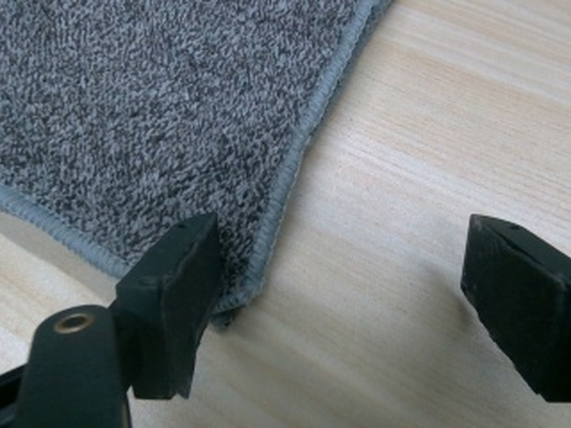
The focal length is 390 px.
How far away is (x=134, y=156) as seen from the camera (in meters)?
0.107

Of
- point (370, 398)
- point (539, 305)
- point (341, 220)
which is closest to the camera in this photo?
point (539, 305)

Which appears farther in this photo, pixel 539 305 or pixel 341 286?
pixel 341 286

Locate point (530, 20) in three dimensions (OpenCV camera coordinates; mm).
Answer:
(97, -77, 147)

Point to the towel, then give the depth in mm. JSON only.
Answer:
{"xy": [136, 98], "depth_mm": 120}

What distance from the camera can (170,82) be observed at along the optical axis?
0.123 meters

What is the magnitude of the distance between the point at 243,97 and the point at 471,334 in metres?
0.101

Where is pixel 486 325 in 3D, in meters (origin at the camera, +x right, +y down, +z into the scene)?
(0.043, 0.024, 0.081)

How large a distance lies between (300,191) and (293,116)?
2.5 cm

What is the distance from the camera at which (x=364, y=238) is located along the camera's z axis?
114 millimetres

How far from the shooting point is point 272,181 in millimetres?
114

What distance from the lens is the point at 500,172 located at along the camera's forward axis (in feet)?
0.395

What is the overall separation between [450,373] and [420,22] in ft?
0.421

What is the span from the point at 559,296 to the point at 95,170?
109 mm

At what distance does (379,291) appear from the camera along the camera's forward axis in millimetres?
108

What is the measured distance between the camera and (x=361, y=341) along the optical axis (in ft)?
0.337

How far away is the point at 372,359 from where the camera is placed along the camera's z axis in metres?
0.101

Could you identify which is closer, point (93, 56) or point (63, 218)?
point (63, 218)
